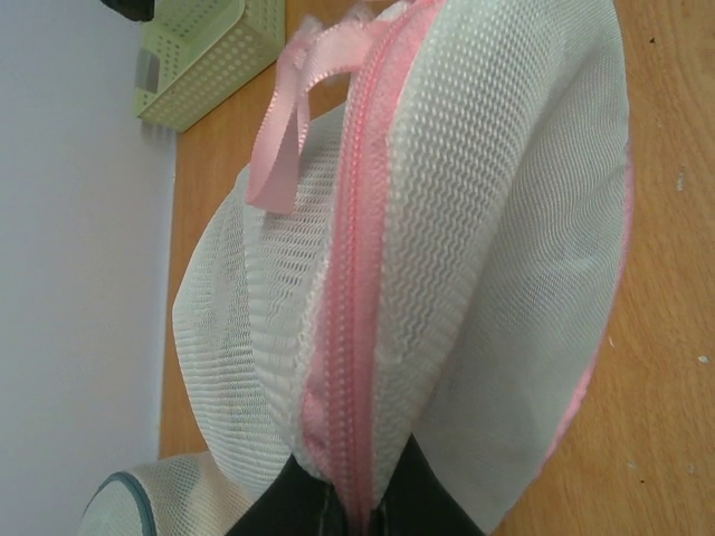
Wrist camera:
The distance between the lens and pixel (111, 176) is 68.1 centimeters.
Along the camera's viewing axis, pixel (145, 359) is 64.7 centimeters out.
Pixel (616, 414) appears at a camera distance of 27.6 centimeters.
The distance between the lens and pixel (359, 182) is 6.8 centimeters.
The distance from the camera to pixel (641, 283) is 28.0 centimeters.
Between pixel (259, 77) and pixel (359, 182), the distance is 63.6 centimeters.
